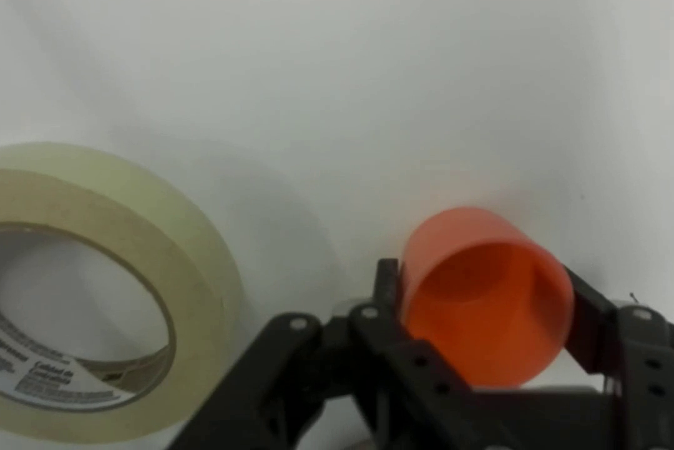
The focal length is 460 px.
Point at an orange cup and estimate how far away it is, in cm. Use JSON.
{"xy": [487, 305], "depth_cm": 17.8}
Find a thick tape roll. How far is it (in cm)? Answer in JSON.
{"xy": [62, 189], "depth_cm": 13.6}
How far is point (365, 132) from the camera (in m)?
0.158
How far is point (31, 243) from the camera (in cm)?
16.8
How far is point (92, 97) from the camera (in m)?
0.149
